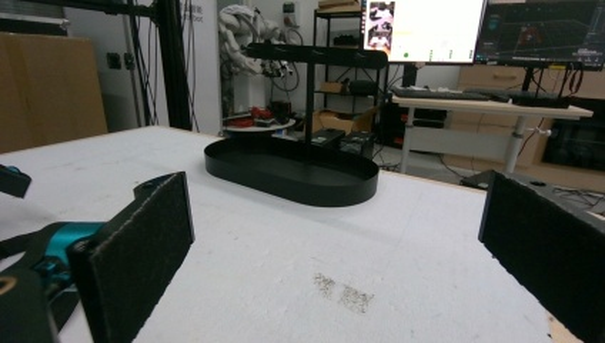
Let me know the depth of the spot at pixel (477,152). Give it in m. 1.81 m
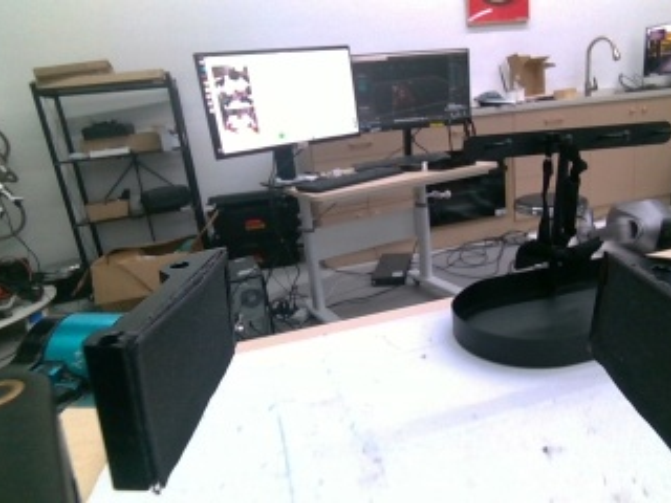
Let me know the depth of the tray located at (552,315). Give it in m. 0.48 m
